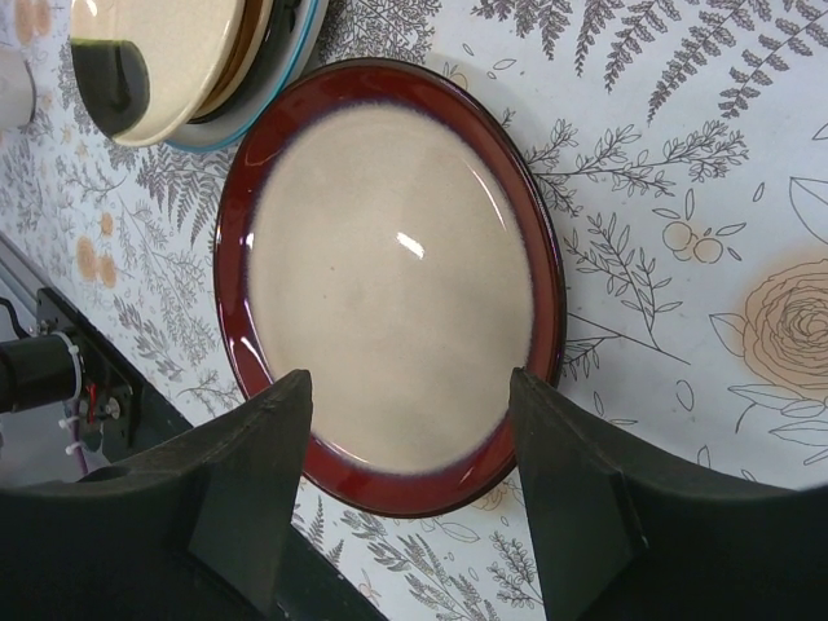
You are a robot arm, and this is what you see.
How should I move, left or right, to get my gripper in line with the dark round plate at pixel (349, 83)?
left
Please tell me the depth of the dark round plate as seen from the camera. (Unit: millimetres) Leave out the unit.
214
